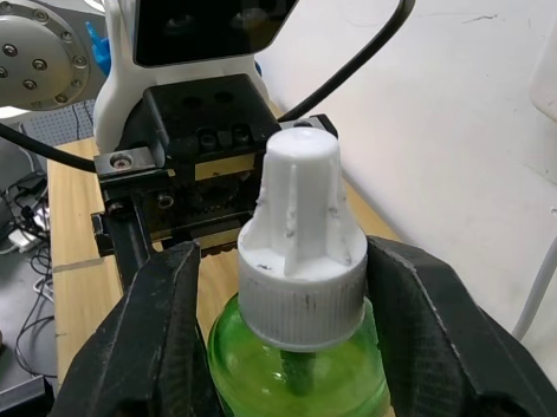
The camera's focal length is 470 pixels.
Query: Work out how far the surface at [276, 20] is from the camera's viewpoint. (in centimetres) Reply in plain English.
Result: The z-distance from the camera to the surface at [276, 20] is 12.6cm.
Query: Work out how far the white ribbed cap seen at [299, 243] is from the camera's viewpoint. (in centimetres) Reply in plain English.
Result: The z-distance from the camera to the white ribbed cap seen at [299, 243] is 9.0cm.
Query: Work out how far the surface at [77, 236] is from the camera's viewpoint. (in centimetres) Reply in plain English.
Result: The z-distance from the camera to the surface at [77, 236] is 42.0cm.
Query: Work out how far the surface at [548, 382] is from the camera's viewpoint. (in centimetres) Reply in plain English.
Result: The z-distance from the camera to the surface at [548, 382] is 6.2cm.
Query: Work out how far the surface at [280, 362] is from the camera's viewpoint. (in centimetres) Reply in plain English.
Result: The z-distance from the camera to the surface at [280, 362] is 10.2cm.
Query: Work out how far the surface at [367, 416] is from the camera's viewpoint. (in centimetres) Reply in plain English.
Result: The z-distance from the camera to the surface at [367, 416] is 10.3cm.
